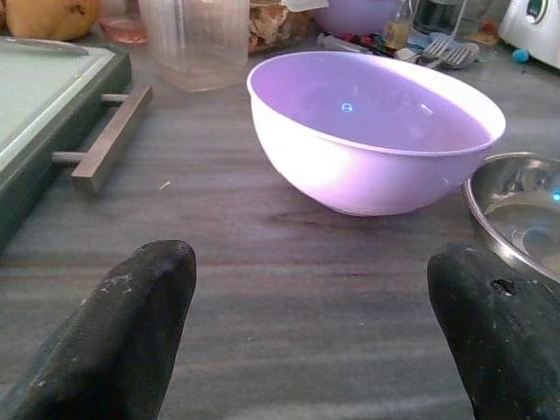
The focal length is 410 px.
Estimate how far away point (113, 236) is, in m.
0.206
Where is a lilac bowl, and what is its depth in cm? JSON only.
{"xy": [372, 134], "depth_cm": 27.2}
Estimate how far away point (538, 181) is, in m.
0.253
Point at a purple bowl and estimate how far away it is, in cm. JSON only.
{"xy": [359, 16], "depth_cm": 49.1}
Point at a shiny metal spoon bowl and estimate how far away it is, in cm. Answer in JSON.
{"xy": [537, 206], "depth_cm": 24.6}
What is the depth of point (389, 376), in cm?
16.2
